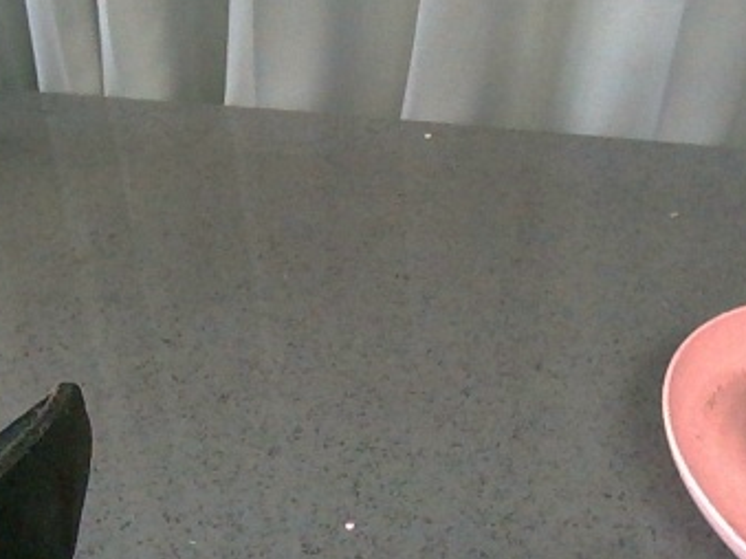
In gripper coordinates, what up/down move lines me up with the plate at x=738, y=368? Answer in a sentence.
It's 0.223 m down in the gripper's frame.

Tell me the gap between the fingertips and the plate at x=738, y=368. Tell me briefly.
Around 0.414 m to the plate.

